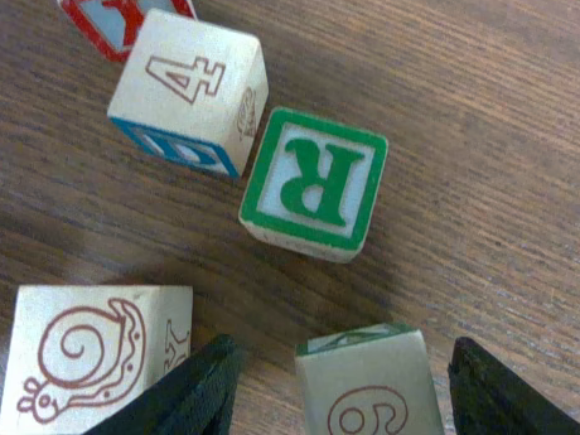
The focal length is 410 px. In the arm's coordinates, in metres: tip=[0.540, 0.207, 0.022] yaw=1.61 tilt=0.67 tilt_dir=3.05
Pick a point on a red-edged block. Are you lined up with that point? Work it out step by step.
Red-edged block: at (106, 5)
Spot straight below the gripper: (340, 356)
Error right in the image ≈ -0.065 m
Error up in the image ≈ 0.090 m
Image right, in the arm's axes = (cos(yaw), sin(yaw)) = (cos(1.61), sin(1.61)) = (-0.039, 0.999)
Image up, in the arm's axes = (-sin(yaw), cos(yaw)) = (-0.999, -0.039)
Move = error right · image right + error up · image up = -0.065 · (-0.039, 0.999) + 0.090 · (-0.999, -0.039) = (-0.087, -0.068) m
Goal = tip + move = (0.540, 0.207) + (-0.087, -0.068) = (0.453, 0.139) m
Length of the move = √((-0.087)² + (-0.068)²) = 0.110 m
Lined up (within 0.02 m)? 0.110 ≥ 0.02, so no
